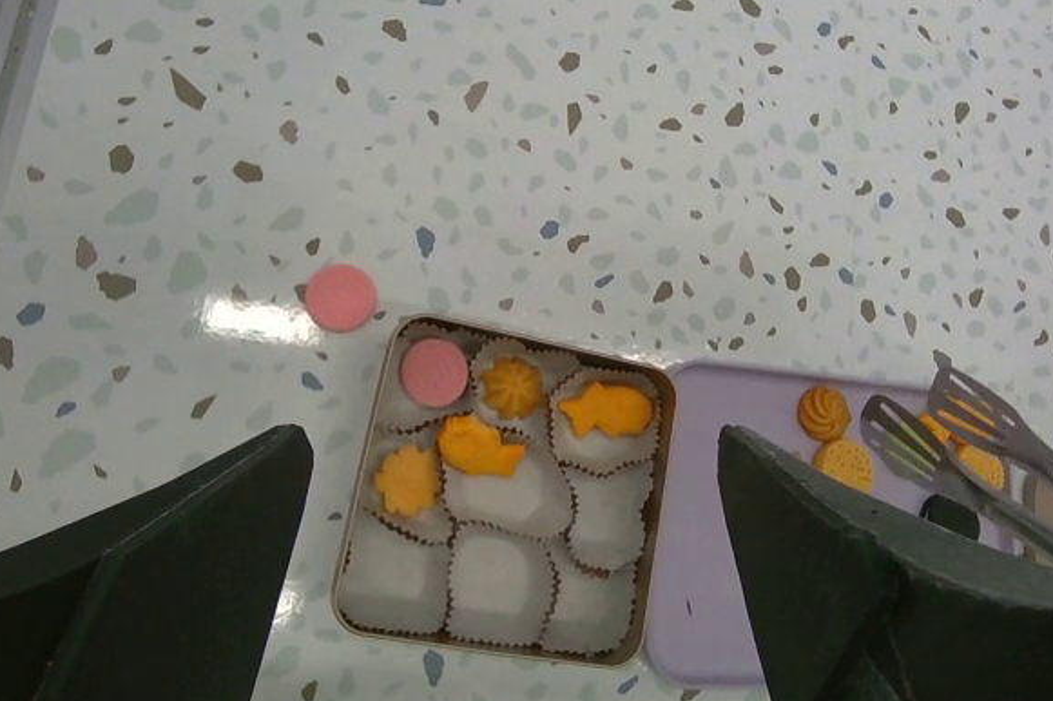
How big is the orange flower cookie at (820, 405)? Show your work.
Real size ≈ 4.1 cm
Opposite edges: (814, 386), (832, 440)
Size in the image = √((832 - 814)² + (440 - 386)²) = 57 px
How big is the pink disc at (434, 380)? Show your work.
Real size ≈ 4.2 cm
Opposite edges: (434, 339), (434, 406)
Size in the image = 406 - 339 = 67 px
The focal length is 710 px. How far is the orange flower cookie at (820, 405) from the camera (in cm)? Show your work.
Distance from the camera = focal length · real size / size in the image = 710 · 4.1 / 57 = 51.1 cm
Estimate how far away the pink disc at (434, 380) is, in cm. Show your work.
Distance from the camera = focal length · real size / size in the image = 710 · 4.2 / 67 = 44.5 cm
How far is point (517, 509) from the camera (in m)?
0.462
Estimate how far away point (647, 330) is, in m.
0.514
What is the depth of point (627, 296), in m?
0.515
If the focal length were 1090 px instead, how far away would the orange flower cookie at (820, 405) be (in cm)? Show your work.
Distance from the camera = focal length · real size / size in the image = 1090 · 4.1 / 57 = 78.4 cm
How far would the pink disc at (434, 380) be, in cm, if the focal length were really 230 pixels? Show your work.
Distance from the camera = focal length · real size / size in the image = 230 · 4.2 / 67 = 14.4 cm
